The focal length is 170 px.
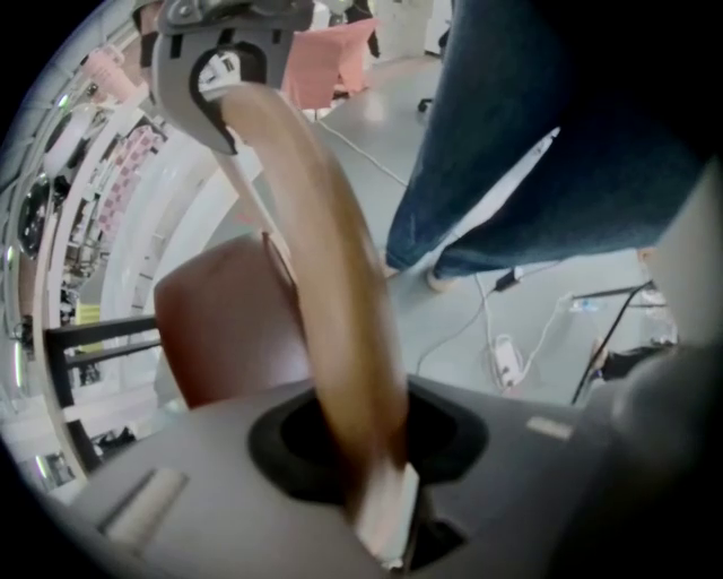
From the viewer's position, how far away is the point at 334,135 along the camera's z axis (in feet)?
2.538

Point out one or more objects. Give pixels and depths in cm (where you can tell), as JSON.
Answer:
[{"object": "seat", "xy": [232, 329]}, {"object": "power strip", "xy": [507, 360], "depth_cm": 60.6}, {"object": "rail", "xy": [338, 317]}]

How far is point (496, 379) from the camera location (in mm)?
621

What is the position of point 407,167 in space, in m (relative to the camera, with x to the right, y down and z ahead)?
(0.229, -0.616, 0.732)

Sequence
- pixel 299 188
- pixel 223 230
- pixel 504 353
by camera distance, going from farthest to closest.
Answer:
pixel 223 230 → pixel 504 353 → pixel 299 188

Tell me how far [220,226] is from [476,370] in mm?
1494

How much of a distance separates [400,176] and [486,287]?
66.5cm

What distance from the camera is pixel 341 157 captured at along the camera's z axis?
75.5 centimetres

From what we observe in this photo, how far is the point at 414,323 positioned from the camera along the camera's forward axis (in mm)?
680

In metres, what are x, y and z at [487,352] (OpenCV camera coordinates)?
(0.572, 0.283, 0.645)

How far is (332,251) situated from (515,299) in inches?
38.63

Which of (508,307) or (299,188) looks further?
(508,307)

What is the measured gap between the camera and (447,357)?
0.656m

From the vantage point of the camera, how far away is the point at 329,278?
6.3cm

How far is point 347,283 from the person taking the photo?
0.063m

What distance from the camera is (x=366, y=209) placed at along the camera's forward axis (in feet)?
2.370

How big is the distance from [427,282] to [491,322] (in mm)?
368

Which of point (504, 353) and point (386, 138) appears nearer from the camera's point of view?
point (504, 353)
